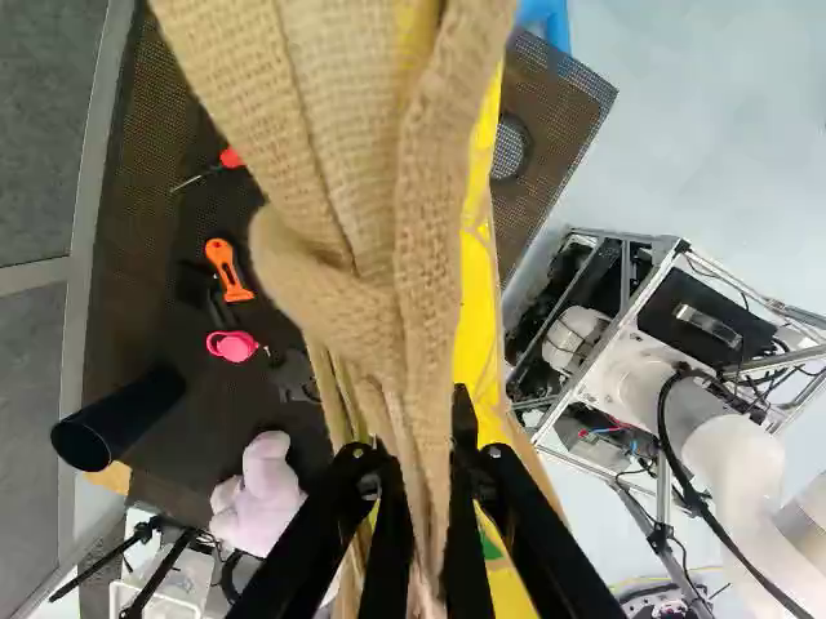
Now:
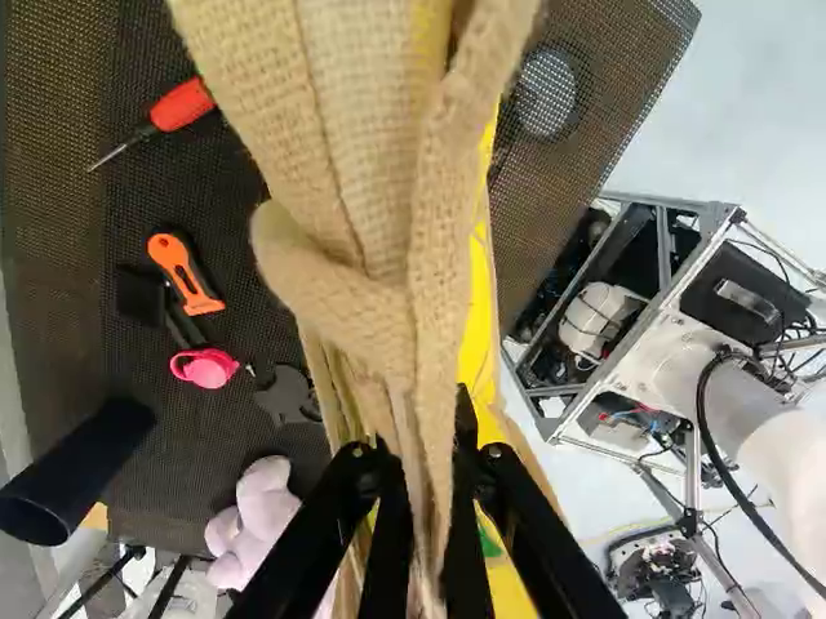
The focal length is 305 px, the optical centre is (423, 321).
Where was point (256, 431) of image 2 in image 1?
[265, 404]
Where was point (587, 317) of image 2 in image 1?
[564, 336]
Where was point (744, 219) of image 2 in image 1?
[688, 249]
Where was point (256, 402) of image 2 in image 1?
[268, 378]
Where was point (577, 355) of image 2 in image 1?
[558, 372]
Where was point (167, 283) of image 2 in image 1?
[214, 275]
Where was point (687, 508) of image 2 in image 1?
[657, 523]
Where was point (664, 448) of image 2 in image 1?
[643, 469]
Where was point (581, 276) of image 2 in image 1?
[563, 302]
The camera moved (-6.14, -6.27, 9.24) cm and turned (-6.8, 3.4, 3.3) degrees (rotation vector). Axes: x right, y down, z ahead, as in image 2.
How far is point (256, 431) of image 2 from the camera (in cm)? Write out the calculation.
Same point in image 1: (265, 404)
Lens distortion: small
Corrected for the turn = (265, 404) rotated by (6.8, -3.4, -3.3) degrees = (250, 378)
Parallax in y = 378 - 431 = -53 px
Pixels from centre = 378 - 321 = 57 px
Depth = (focal length * move down - pixels from centre * move ahead) / parallax = (305 * (-6.27) - 57 * 9.24) / (-53) = (-1912.35 - 526.68) / (-53) = -2439.03 / (-53) = 46.0 cm
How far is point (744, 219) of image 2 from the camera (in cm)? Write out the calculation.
Same point in image 1: (688, 249)
Lens distortion: too large to triangulate
Depth: about 46.1 cm
